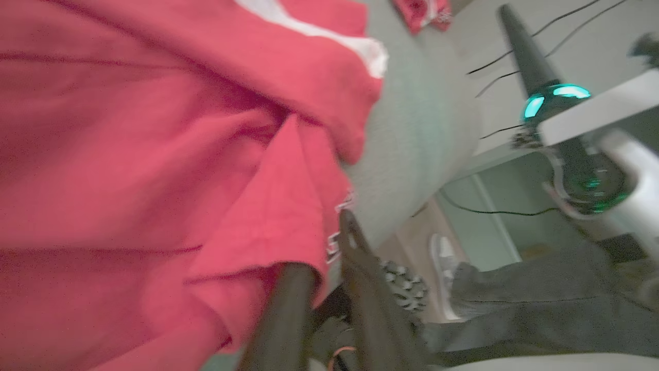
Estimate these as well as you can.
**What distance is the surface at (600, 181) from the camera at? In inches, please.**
I'd say 6.9 inches.

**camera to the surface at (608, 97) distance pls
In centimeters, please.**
Maybe 15.1 centimeters.

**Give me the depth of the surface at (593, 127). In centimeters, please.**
Looks like 15.9 centimeters.

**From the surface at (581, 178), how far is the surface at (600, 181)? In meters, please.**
It comes to 0.012 meters.

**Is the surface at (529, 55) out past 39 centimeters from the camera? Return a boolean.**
false

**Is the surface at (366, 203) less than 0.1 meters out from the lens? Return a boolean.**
false

